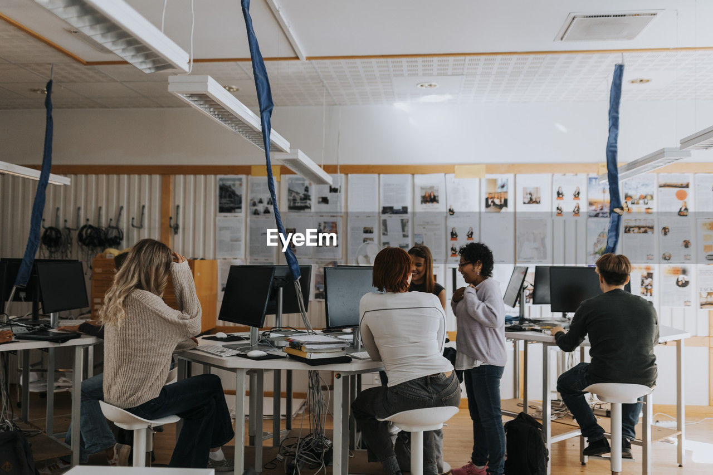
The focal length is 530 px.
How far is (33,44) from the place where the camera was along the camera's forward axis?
13.4 feet

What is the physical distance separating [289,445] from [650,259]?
405 centimetres

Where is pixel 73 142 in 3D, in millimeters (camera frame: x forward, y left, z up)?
(5945, 3205, 1071)

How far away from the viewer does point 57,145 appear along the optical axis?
596 centimetres

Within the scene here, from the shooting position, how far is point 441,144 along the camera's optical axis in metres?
5.62

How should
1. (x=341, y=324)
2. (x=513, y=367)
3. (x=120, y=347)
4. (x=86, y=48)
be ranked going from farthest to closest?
1. (x=513, y=367)
2. (x=86, y=48)
3. (x=341, y=324)
4. (x=120, y=347)

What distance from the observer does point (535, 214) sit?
5.52 metres

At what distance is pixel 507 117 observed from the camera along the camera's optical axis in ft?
18.3

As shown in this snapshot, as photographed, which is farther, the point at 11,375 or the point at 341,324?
the point at 11,375

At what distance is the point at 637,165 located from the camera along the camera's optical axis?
4.09 m

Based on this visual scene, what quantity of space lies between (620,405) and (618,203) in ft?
5.34

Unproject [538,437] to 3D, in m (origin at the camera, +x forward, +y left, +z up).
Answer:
(3.23, -1.12, -1.23)

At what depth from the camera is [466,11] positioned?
3.48 m

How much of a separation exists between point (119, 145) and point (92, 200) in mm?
694

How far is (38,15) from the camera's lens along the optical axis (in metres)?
3.59

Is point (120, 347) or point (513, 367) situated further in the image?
point (513, 367)

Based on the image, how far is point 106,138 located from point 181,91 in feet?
13.5

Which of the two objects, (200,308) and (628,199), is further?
(628,199)

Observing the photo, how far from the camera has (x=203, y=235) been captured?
5.79m

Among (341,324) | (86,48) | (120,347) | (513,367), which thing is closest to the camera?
(120,347)

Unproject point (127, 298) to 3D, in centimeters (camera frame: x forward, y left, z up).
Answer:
(277, 121, -32)

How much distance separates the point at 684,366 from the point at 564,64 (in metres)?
3.23

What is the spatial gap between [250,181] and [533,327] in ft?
10.9
